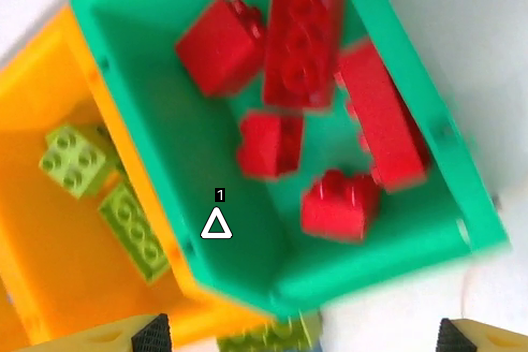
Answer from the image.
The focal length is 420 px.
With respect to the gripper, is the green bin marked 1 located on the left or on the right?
I'd say left.
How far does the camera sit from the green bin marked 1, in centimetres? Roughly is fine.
19 centimeters from the camera.
